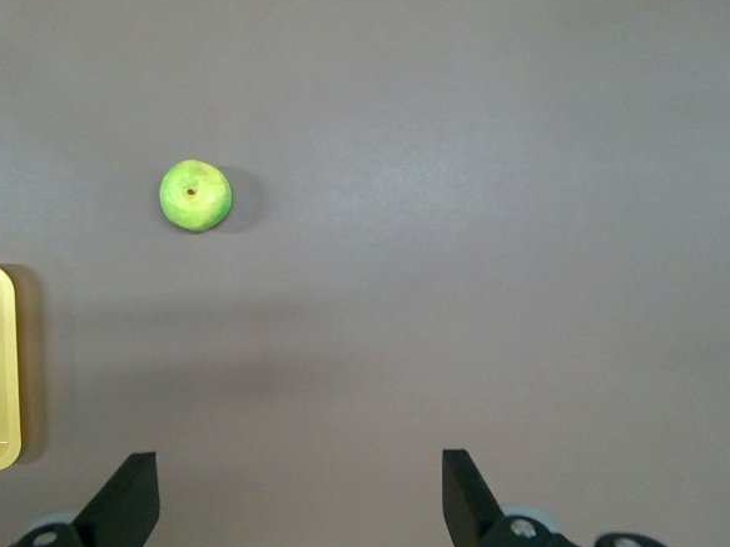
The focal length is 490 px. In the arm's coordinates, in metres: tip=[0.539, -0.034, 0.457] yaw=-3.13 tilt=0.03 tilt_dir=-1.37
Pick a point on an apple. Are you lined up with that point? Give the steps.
Apple: at (195, 195)
Going straight down, the gripper lands at: (322, 299)
Offset right in the image ~ -0.140 m
Offset up in the image ~ 0.127 m
Image right, in the arm's axes = (cos(yaw), sin(yaw)) = (cos(-3.13), sin(-3.13)) = (-1.000, -0.012)
Image up, in the arm's axes = (-sin(yaw), cos(yaw)) = (0.012, -1.000)
Move = offset right * image right + offset up * image up = -0.140 * (-1.000, -0.012) + 0.127 * (0.012, -1.000) = (0.142, -0.125) m
Goal = tip + move = (0.539, -0.034) + (0.142, -0.125) = (0.681, -0.159) m
Length of the move = sqrt(0.142**2 + (-0.125)**2) = 0.189 m
Lined up (within 0.02 m)? 0.189 >= 0.02, so no
